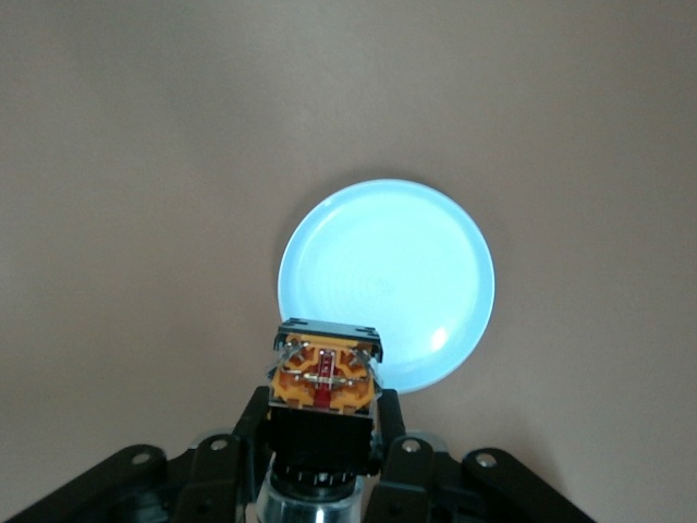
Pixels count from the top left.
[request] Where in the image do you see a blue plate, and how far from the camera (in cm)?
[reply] column 386, row 272, 37.4 cm
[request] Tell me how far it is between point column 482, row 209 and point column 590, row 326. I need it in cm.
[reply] roughly 15.0 cm
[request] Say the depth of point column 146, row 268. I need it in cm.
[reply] roughly 37.3 cm
